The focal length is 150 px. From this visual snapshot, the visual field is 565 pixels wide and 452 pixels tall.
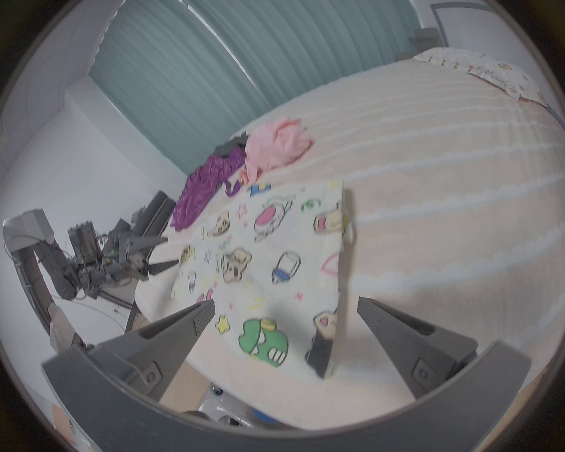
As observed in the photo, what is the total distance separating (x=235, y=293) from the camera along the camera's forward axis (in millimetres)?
160

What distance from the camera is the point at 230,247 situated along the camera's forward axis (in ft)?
0.655

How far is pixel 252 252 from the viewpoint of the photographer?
175 millimetres

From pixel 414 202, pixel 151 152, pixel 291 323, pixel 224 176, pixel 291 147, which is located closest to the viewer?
pixel 291 323

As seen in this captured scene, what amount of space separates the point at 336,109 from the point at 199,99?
1.660m

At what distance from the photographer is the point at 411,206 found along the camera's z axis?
0.139 metres

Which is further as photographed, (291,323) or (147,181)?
(147,181)

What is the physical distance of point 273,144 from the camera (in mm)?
312

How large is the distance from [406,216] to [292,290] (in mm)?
143

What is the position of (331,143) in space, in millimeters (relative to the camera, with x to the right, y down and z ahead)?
(105, -176, 293)

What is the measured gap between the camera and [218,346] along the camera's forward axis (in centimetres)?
16.4

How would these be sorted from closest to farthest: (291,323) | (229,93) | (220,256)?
(291,323), (220,256), (229,93)

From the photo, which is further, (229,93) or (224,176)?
(229,93)

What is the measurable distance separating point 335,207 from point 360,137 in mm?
212

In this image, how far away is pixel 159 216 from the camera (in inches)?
67.94

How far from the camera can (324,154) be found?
0.931ft

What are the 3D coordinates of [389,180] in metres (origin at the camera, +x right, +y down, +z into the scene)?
(0.143, -0.060, 0.172)

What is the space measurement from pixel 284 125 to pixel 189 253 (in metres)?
0.380

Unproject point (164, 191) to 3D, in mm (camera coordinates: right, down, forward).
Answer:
(-1682, -504, 1811)

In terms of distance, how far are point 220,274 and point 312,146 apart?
32.5cm

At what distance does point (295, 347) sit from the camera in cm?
10.5

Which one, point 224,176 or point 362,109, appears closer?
point 362,109

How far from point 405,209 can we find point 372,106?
356mm
